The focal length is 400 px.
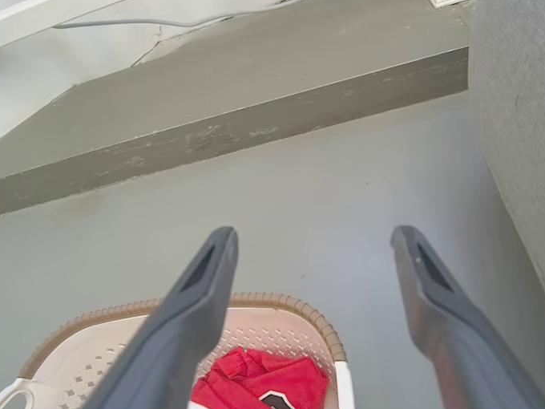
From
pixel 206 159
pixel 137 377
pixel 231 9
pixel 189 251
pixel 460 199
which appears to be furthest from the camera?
pixel 231 9

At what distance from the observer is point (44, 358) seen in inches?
13.28

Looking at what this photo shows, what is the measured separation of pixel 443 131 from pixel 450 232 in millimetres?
160

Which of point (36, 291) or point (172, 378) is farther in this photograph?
point (36, 291)

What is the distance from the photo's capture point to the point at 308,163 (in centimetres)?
56.5

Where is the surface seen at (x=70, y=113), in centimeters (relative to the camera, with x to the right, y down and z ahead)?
(-37.4, -16.9, 75.2)

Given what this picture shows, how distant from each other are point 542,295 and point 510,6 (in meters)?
0.260

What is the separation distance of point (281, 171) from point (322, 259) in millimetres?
167

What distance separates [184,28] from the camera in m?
0.826

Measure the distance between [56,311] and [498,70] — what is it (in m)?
0.596

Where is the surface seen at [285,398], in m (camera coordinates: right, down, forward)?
(0.012, 0.164, 0.329)

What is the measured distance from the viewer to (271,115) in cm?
58.6

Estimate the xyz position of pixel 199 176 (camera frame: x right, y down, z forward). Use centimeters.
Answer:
(-11.3, -4.4, 62.9)

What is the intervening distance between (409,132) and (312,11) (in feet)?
1.026

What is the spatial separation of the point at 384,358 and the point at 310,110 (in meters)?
0.359

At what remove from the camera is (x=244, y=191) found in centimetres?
57.7

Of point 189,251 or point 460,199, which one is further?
point 189,251

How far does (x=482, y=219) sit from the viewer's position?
16.53 inches

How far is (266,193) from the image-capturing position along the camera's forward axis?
55.7cm

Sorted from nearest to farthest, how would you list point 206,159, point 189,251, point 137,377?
point 137,377, point 189,251, point 206,159

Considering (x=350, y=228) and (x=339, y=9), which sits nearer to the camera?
(x=350, y=228)

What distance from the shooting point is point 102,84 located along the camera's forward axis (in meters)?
0.786

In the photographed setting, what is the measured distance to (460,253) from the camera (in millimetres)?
406
